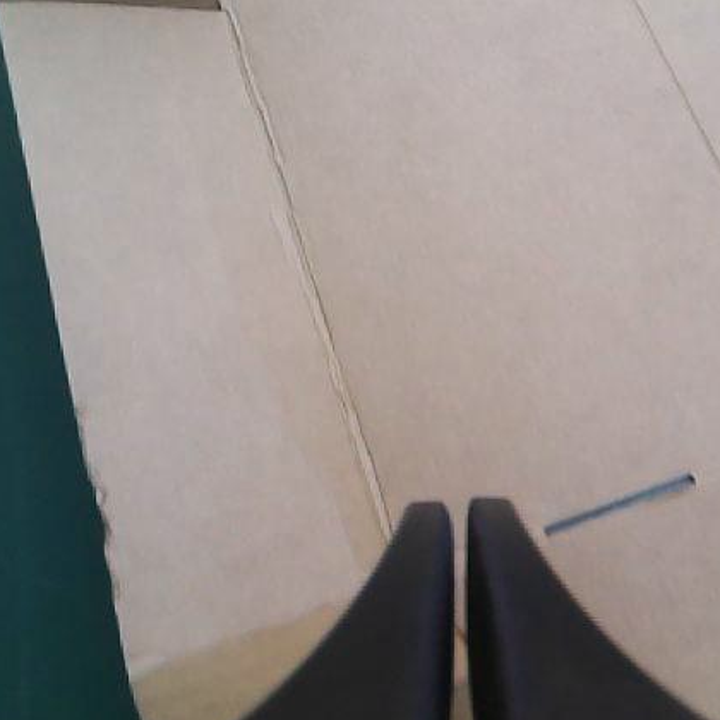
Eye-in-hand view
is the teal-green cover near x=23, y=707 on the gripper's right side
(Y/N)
N
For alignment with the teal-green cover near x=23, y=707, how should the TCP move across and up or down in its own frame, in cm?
16.4 centimetres left, 17.4 centimetres down
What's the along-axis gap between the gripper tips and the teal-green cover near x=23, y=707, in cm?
15.6 centimetres
